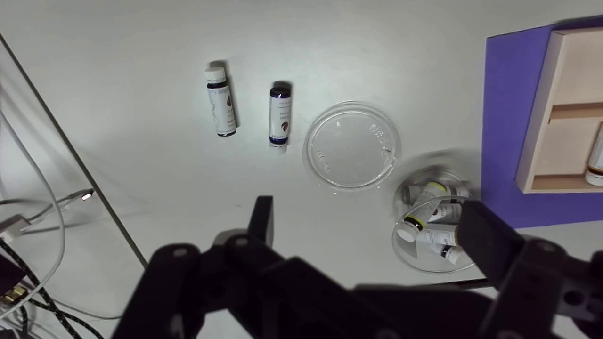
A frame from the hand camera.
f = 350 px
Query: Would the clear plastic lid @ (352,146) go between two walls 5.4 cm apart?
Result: No.
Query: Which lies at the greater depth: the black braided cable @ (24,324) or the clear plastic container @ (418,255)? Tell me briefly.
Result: Farther: the black braided cable
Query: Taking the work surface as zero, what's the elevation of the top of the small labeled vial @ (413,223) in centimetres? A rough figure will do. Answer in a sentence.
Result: Its top is 8 cm up.
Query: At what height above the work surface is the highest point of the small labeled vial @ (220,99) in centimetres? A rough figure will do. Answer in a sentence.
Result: It reaches 2 cm.
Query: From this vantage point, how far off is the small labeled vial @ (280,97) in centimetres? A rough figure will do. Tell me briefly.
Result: 38 cm from the camera.
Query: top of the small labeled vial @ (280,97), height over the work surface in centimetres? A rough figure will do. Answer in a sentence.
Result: It reaches 2 cm.
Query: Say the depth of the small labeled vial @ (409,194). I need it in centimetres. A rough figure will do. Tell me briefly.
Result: Approximately 43 cm.
